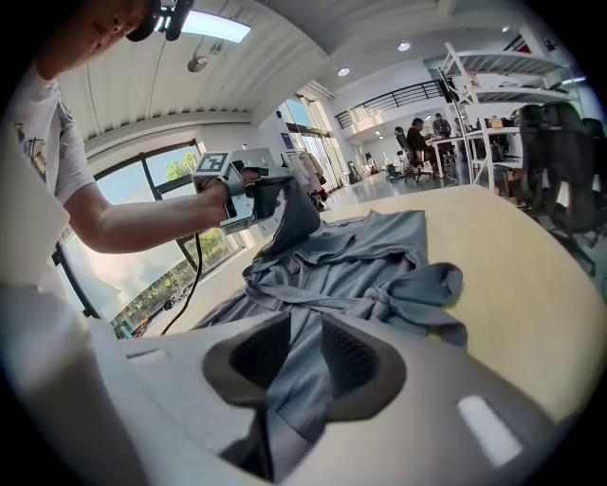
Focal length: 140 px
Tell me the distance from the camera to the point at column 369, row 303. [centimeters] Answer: 15.1 centimeters
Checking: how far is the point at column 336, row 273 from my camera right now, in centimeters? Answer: 25.2 centimeters
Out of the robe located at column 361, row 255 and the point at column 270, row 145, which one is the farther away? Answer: the point at column 270, row 145
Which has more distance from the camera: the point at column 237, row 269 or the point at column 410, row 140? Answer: the point at column 410, row 140
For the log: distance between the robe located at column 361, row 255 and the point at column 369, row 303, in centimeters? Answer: 11.3 centimeters
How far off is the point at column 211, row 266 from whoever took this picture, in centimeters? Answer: 211.5 centimeters
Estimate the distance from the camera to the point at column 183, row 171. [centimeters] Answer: 176.7 centimeters
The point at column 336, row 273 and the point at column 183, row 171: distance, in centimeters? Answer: 282.7 centimeters
